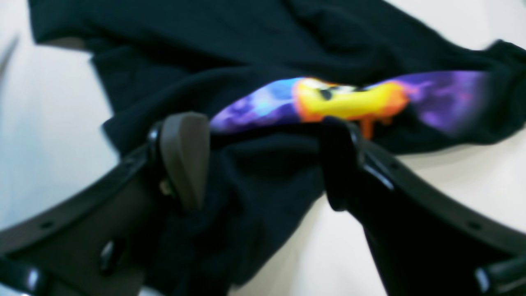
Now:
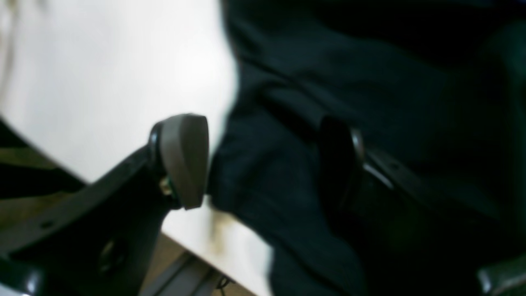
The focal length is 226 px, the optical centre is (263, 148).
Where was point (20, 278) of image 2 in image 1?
on the gripper
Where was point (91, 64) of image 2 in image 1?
[19, 189]
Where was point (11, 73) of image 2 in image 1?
out of view
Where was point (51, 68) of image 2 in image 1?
out of view
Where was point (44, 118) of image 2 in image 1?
out of view
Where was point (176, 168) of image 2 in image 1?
on the gripper
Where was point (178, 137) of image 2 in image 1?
on the gripper
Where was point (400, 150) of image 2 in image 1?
[224, 214]
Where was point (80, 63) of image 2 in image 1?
[10, 190]
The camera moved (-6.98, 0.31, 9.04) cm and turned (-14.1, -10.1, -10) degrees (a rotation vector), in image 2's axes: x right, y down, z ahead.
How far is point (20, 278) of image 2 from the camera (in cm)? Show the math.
Same point in image 1: it moves with the camera, so can't triangulate
Depth by eye ≈ 4.0 cm
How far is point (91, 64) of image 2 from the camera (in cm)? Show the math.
Same point in image 1: (19, 189)
Lens distortion: too large to triangulate
Depth by eye ≈ 14.7 cm
